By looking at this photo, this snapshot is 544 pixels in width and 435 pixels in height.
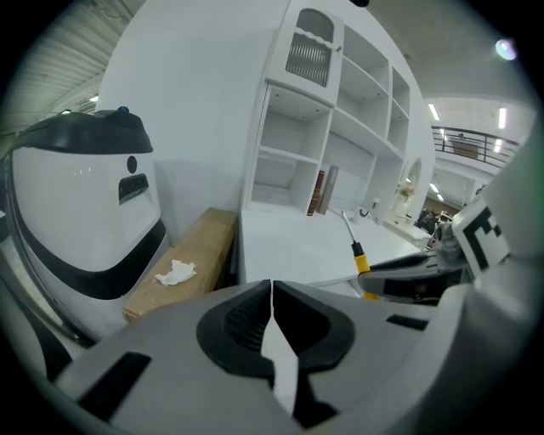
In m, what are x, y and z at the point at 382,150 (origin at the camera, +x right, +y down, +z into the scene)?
(0.767, -0.463, 0.665)

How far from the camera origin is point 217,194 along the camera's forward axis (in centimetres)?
70.9

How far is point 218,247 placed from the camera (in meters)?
0.41

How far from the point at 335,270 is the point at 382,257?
269mm

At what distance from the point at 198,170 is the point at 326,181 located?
71.0 cm

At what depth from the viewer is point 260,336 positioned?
8.2 centimetres

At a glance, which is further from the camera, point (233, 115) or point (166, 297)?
point (233, 115)

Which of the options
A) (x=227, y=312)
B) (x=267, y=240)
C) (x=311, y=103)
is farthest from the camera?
(x=311, y=103)

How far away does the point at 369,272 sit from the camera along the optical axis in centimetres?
13.8

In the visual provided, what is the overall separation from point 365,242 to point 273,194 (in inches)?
21.43

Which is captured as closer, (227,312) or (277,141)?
(227,312)

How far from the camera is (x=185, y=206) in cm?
69.6

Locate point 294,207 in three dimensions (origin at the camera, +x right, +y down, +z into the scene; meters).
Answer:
(0.122, -0.052, 0.660)

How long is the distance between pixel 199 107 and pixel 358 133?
2.893 feet

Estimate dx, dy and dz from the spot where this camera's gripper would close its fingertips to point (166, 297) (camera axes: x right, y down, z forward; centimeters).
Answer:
(-22.6, 11.4, 8.7)

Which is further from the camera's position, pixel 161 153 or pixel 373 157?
pixel 373 157

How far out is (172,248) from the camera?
32.6 cm

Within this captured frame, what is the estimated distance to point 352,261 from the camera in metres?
0.32

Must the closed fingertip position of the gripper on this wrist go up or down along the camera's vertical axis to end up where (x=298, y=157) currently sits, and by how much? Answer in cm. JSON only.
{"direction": "up", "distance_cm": 29.6}

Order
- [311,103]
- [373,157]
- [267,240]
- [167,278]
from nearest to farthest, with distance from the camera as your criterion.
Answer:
[167,278] < [267,240] < [311,103] < [373,157]

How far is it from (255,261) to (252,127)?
1.463 ft

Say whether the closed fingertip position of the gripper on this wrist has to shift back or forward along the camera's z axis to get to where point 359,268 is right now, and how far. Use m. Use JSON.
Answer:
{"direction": "forward", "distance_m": 0.041}

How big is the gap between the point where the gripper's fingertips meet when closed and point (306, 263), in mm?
199

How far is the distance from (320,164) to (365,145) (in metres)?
0.56

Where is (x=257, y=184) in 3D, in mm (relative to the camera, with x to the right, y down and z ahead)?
(-75, -190, 725)

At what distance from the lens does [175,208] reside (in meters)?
0.69

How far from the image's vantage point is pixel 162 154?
545 millimetres
